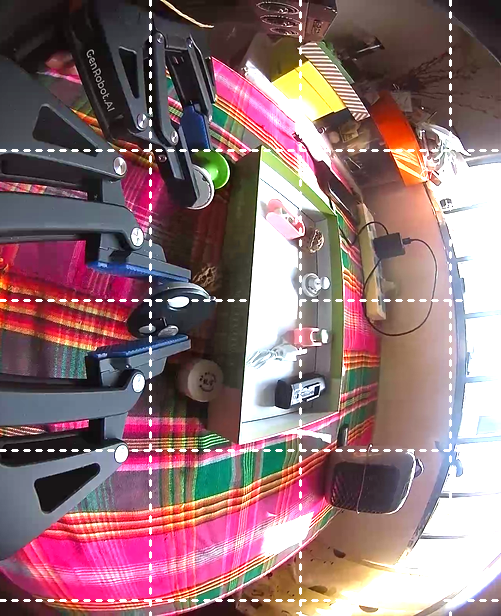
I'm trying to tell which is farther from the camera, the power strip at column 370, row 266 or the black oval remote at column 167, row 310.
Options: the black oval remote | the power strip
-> the power strip
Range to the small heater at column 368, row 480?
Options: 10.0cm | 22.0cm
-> 22.0cm
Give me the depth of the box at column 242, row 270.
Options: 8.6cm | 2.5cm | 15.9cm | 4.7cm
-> 15.9cm
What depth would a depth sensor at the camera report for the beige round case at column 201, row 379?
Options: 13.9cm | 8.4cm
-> 13.9cm
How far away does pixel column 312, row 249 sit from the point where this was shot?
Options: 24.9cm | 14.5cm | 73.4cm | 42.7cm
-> 24.9cm
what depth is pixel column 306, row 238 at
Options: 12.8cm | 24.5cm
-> 24.5cm
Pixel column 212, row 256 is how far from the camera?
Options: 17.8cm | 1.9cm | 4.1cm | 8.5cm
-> 17.8cm
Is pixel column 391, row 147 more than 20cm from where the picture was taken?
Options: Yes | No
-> Yes
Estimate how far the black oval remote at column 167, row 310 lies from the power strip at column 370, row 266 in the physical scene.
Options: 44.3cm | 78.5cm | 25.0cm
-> 44.3cm
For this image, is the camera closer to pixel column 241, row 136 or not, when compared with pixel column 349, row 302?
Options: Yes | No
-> Yes
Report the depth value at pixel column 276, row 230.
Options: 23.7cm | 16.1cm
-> 23.7cm
